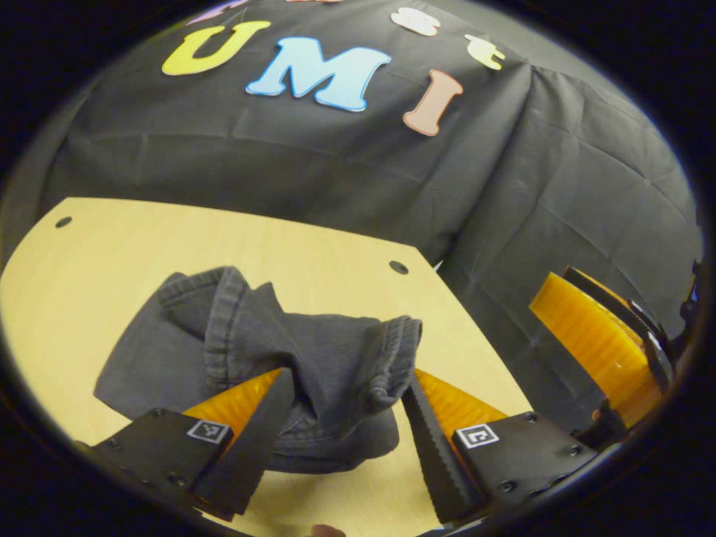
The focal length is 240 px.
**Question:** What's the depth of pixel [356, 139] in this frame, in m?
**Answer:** approximately 0.591 m

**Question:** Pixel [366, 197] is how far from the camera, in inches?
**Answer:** approximately 28.1 in

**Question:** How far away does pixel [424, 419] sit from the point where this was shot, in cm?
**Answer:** approximately 7.7 cm

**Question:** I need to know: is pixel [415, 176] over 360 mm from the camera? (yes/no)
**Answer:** yes

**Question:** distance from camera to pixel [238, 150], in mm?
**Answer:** approximately 506 mm

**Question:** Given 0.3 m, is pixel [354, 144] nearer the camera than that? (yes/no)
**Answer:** no

